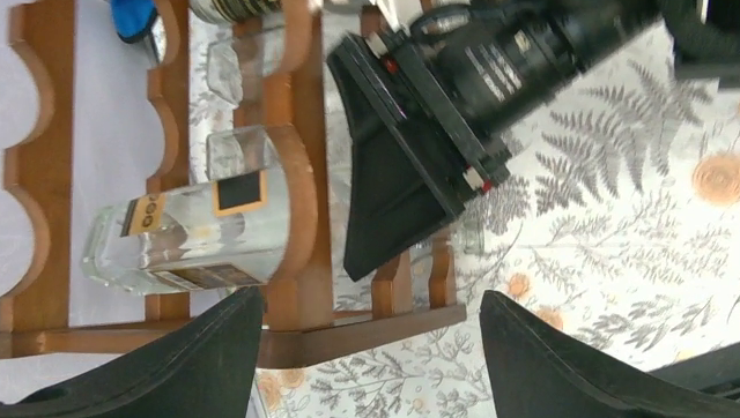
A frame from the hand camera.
the surface at column 494, row 269 depth from viewpoint (cm)	43.7
the surface at column 579, row 229 depth from viewpoint (cm)	41.1
the surface at column 707, row 237 depth from viewpoint (cm)	37.1
the surface at column 523, row 378 depth from viewpoint (cm)	10.3
